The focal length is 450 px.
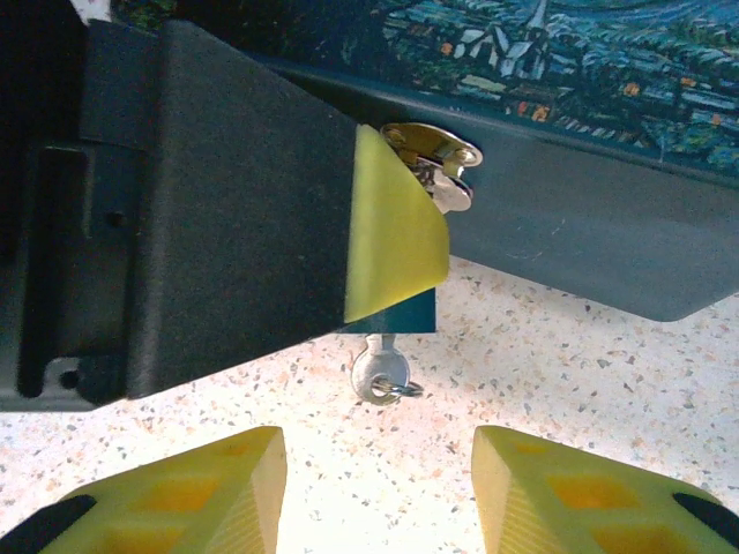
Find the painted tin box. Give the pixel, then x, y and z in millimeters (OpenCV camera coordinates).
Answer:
[601, 219], at (55, -15, 107)

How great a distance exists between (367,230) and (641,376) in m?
0.138

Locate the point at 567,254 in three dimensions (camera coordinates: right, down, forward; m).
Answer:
(0.056, -0.008, 0.129)

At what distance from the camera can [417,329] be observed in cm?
11.4

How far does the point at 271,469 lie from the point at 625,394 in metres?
0.138

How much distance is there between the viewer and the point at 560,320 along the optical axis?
172 millimetres

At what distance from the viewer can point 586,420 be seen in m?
0.166

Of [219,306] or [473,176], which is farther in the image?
[473,176]

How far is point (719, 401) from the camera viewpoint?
0.524ft

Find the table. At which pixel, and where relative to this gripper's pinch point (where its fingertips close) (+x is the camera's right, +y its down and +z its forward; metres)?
(554, 369), offset (0.068, -0.001, 0.077)

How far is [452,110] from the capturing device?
0.091 meters

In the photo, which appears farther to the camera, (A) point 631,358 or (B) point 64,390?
(A) point 631,358

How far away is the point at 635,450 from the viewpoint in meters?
0.162

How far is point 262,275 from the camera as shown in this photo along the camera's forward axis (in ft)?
0.234

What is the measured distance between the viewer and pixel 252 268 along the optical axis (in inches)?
2.77

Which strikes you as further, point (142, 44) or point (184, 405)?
point (184, 405)

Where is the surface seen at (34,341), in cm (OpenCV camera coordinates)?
(-4.9, 0.9, 6.5)

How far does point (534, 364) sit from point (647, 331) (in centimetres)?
4.3
